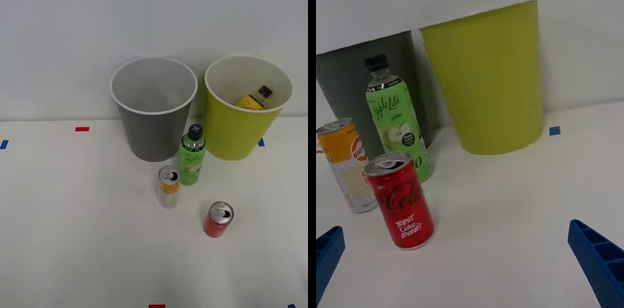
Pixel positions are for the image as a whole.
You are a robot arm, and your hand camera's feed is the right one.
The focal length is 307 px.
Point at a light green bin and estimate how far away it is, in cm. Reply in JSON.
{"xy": [489, 77], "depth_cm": 46.4}
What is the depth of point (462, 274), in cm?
30.2
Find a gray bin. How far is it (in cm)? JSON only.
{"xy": [357, 77], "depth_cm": 49.6}
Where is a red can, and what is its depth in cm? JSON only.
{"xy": [400, 201], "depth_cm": 32.4}
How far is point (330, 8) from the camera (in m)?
0.63
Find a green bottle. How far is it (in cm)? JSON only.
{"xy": [395, 123], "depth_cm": 44.9}
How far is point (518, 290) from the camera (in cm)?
27.1
